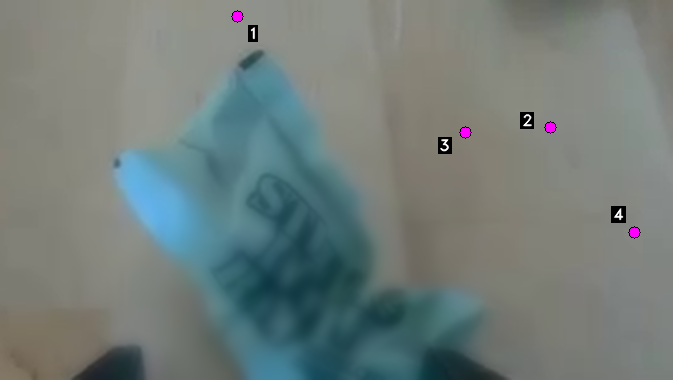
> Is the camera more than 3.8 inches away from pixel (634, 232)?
Yes
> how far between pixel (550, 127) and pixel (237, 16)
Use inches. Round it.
2 inches
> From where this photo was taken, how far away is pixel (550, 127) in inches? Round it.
5 inches
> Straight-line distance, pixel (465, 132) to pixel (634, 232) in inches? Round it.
1 inch
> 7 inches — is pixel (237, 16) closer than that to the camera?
Yes
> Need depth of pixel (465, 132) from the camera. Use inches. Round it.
5 inches
